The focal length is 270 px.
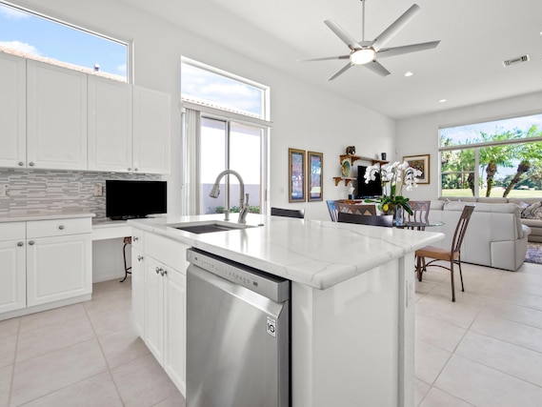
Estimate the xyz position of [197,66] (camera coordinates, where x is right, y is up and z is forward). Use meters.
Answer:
(-1.07, 1.99, 3.92)

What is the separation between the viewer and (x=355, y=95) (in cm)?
634

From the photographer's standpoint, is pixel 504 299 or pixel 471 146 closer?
pixel 504 299

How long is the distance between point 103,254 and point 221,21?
10.6ft

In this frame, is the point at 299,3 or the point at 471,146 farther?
the point at 471,146

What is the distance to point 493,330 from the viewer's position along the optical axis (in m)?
2.24

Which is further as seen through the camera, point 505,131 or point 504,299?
point 505,131

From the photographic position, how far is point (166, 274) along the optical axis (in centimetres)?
143

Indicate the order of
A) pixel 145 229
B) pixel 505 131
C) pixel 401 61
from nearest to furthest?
pixel 145 229 < pixel 401 61 < pixel 505 131

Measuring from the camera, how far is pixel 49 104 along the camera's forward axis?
2.48 metres

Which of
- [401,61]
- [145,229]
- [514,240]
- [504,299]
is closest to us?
[145,229]

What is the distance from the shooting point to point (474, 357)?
6.15ft

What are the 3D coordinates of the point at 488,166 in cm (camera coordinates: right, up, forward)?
(544, 93, 716)

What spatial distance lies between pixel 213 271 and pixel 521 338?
2.45 metres

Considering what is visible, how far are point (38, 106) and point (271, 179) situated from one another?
3317mm

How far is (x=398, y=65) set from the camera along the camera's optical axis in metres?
4.74

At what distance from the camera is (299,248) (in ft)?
3.20

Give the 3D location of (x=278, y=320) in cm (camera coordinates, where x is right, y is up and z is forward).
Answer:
(2, -33, 76)

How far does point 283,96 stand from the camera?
200 inches

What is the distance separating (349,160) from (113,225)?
5202 mm

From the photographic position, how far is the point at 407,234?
1.34 metres

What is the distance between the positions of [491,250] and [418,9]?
3318 mm

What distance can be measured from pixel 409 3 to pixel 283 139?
258cm
